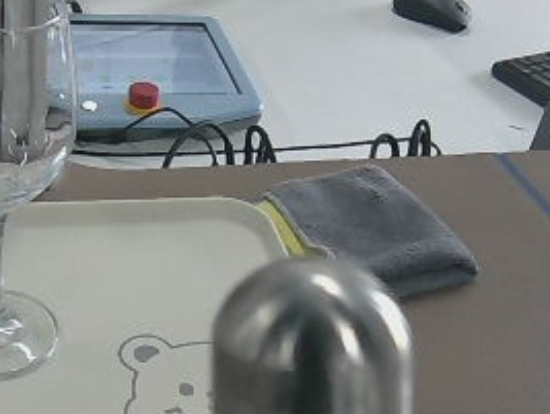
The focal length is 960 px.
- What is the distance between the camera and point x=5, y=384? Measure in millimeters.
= 489
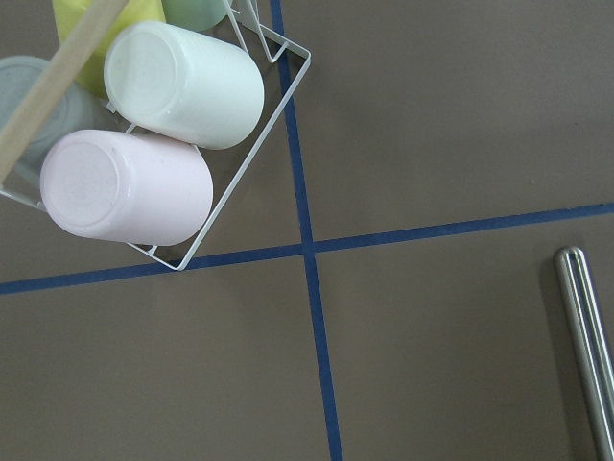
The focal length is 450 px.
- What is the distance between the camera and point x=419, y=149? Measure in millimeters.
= 404
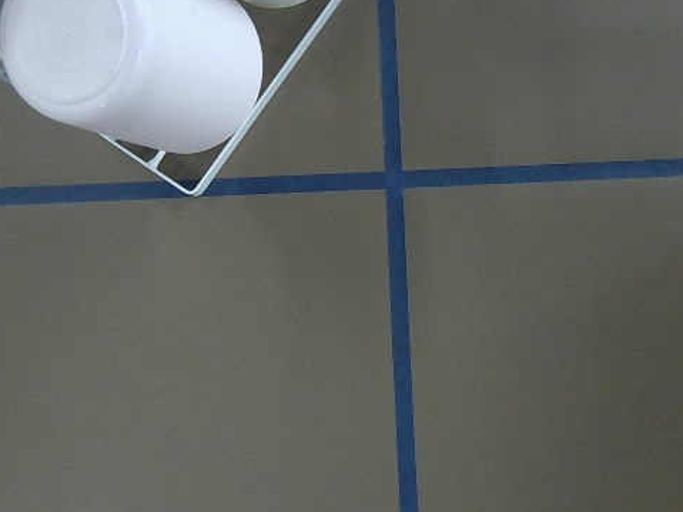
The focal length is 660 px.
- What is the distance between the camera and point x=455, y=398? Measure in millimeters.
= 372
